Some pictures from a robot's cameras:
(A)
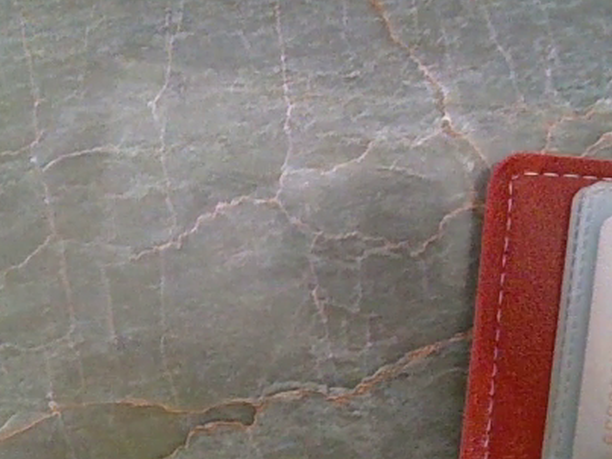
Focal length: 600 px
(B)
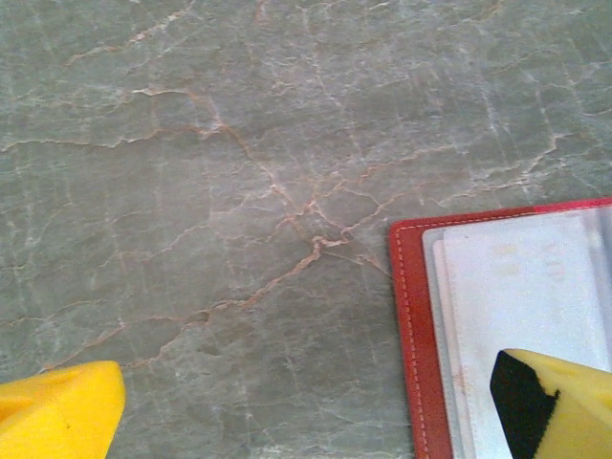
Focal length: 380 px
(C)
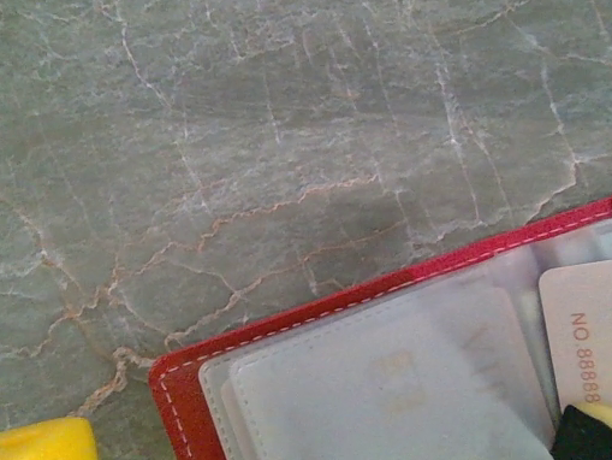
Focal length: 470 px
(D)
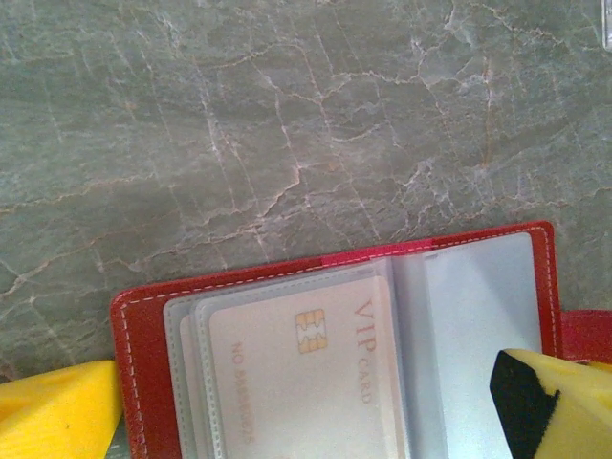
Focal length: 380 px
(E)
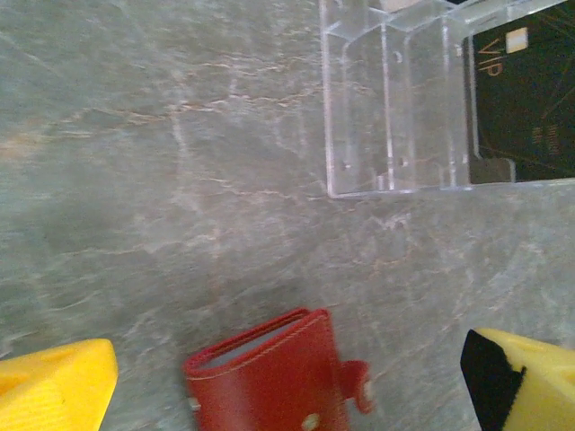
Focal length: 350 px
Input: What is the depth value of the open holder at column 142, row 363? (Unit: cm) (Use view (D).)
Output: 9.5 cm, roughly.
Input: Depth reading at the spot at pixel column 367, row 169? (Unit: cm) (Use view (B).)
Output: 15.6 cm, roughly.
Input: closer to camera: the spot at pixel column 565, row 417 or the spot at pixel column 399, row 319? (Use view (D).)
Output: The spot at pixel column 565, row 417 is nearer the lens.
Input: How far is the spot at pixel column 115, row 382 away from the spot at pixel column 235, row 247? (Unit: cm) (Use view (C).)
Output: 4.1 cm
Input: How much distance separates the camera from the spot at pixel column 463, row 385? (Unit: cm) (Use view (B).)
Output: Around 14.9 cm.
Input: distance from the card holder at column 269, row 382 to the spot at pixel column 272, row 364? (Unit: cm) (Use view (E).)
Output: About 0.8 cm.
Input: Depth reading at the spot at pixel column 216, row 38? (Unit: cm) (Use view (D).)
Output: Maybe 10.5 cm.
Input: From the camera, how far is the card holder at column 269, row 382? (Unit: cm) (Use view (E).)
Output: That's 15.7 cm.
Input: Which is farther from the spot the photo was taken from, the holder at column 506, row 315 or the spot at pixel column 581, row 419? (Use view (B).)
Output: The holder at column 506, row 315, by depth.
